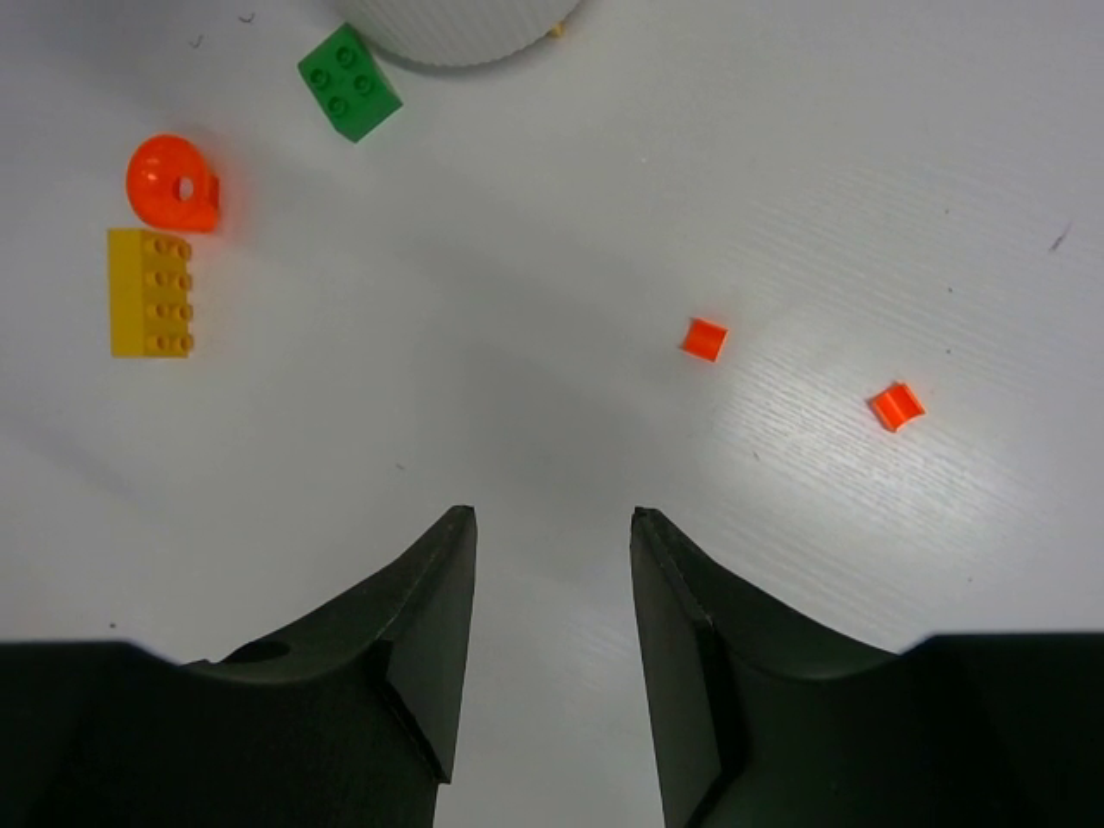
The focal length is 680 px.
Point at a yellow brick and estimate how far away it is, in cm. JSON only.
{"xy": [149, 290], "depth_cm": 33.7}
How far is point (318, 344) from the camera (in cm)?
34.9
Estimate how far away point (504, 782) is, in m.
0.35
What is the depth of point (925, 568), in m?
0.30
